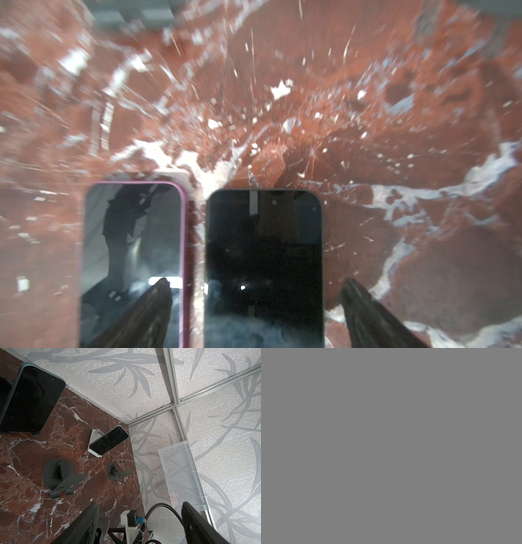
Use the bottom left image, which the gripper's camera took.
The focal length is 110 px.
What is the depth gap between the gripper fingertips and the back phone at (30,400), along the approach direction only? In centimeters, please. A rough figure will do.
17 cm
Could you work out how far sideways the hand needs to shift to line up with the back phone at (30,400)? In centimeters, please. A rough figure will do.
21 cm to the left
